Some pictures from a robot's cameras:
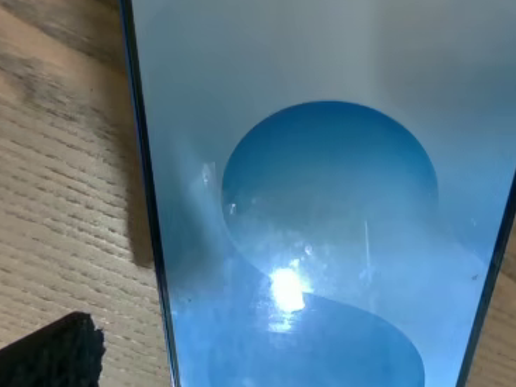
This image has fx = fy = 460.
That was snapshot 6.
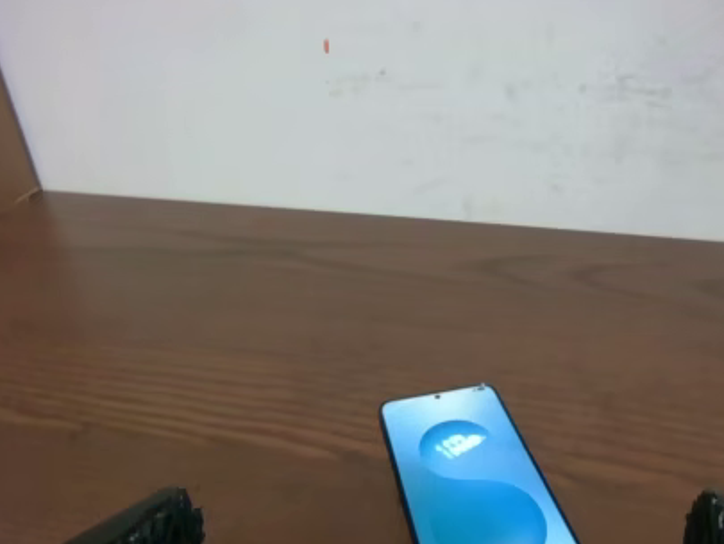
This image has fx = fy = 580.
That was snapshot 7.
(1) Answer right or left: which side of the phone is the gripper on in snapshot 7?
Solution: left
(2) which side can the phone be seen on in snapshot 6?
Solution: right
